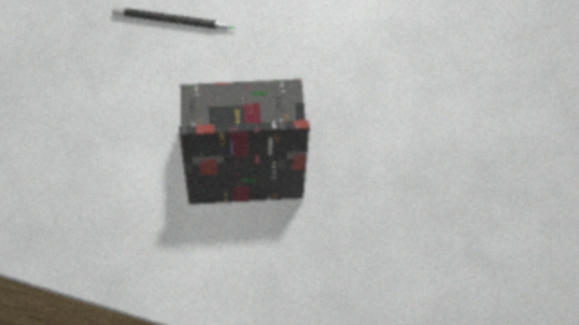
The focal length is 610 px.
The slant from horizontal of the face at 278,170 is 64°.
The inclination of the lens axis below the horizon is 74°.
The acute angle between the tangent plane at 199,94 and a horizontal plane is 0°.
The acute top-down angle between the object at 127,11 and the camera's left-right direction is 7°.
